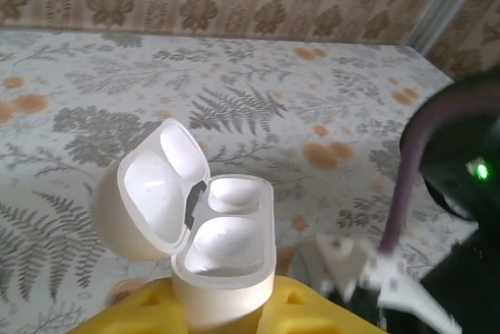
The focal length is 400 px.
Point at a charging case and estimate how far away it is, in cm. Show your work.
Location: (160, 208)
Opposite edges: (126, 155), (269, 293)
Size in pixels = √((269 - 126)² + (293 - 155)²) = 199 px
Actual size ≈ 4.0 cm
Depth = focal length × actual size / size in pixels = 400 × 4.0 / 199 = 8.0 cm
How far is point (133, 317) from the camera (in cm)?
7.2
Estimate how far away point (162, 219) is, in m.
0.083
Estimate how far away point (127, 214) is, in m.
0.074
